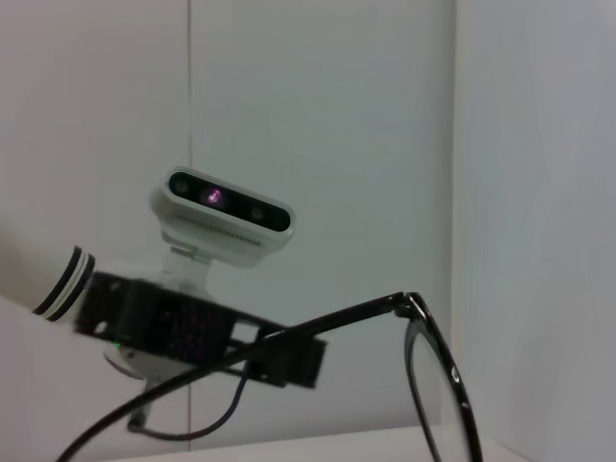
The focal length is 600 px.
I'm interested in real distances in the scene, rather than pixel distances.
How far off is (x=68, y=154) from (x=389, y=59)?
40.7cm

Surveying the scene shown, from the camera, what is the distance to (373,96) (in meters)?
0.771

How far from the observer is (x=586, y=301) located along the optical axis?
1.908 feet

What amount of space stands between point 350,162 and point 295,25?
7.06 inches

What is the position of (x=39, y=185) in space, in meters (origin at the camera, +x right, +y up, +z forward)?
(-0.296, 0.050, 0.672)

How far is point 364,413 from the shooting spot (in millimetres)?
797

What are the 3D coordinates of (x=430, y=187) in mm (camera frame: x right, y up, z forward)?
(164, 58, 802)

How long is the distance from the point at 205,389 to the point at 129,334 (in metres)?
0.469

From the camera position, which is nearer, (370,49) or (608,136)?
(608,136)

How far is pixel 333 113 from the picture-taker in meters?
0.758

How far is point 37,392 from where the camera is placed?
677 millimetres

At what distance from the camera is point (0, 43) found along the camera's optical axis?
0.654 m

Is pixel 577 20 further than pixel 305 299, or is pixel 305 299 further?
pixel 305 299

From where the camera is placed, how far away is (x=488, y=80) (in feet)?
2.370

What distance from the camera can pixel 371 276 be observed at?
78.9 centimetres

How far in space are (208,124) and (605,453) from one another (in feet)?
1.771
